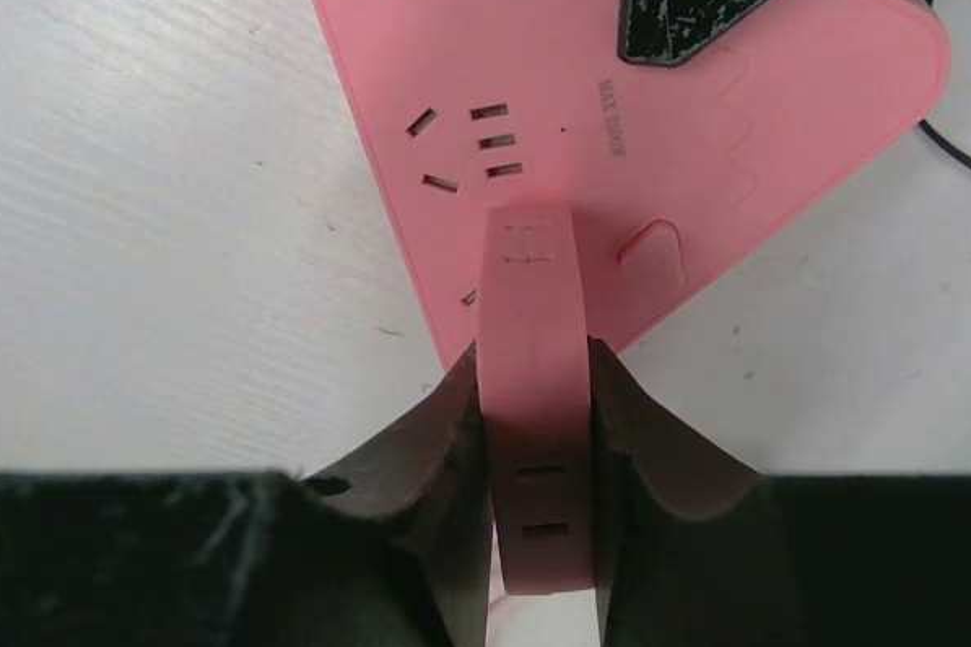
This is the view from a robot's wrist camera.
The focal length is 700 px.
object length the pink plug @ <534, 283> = 7.4 centimetres
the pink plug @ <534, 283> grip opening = 1.8 centimetres
